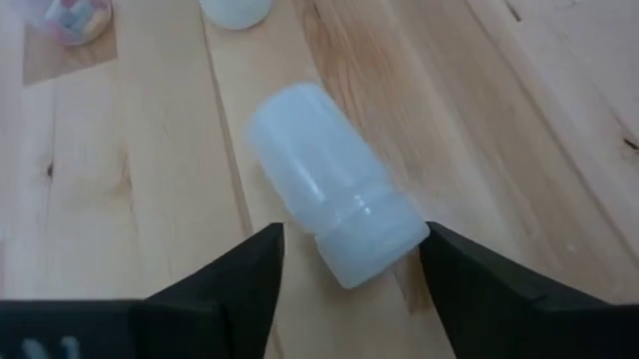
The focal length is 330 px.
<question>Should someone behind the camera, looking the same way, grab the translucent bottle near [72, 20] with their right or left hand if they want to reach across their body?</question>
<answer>Right.</answer>
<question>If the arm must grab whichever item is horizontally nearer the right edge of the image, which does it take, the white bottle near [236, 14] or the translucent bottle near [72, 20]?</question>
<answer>The white bottle.</answer>
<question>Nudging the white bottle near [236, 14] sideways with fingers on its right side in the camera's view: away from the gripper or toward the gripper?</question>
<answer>Away from the gripper.</answer>
